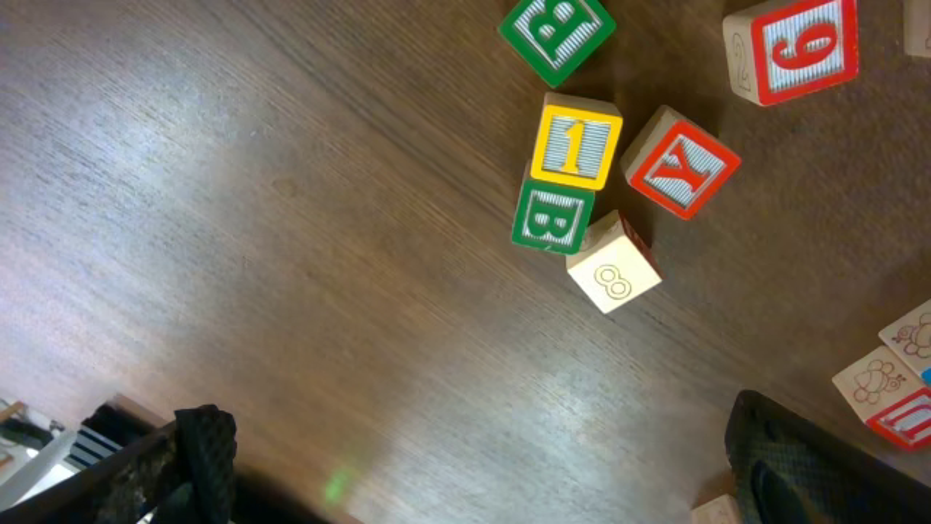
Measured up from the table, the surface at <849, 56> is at 3.1 cm.
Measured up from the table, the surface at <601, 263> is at 3.1 cm.
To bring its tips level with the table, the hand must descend 15.2 cm.
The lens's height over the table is 21.9 cm.
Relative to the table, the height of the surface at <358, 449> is 0.0 cm.
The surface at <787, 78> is 3.2 cm above the table.
